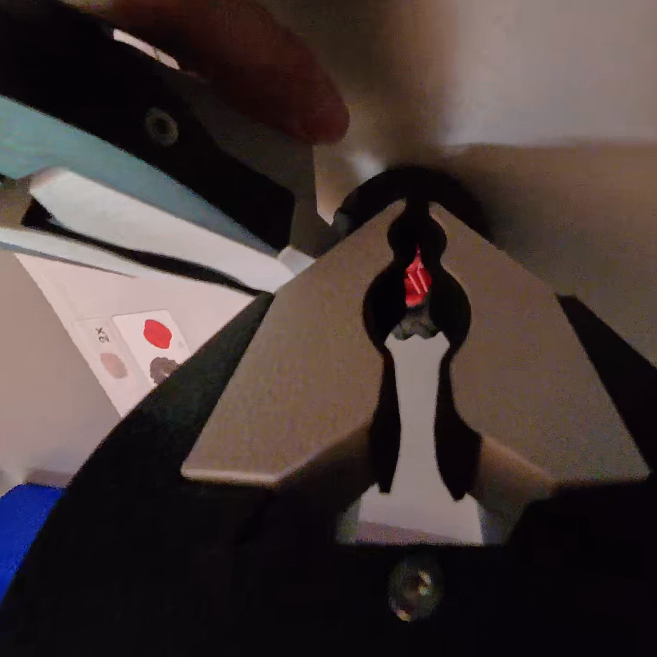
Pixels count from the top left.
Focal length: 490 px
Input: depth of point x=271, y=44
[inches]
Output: Its depth is about 3.8 inches.
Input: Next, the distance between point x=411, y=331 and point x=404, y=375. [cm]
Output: Roughly 5.0 centimetres.
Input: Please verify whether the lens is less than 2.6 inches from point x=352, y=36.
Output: no
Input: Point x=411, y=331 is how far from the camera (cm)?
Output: About 16.5 centimetres.
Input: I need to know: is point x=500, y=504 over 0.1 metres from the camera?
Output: no
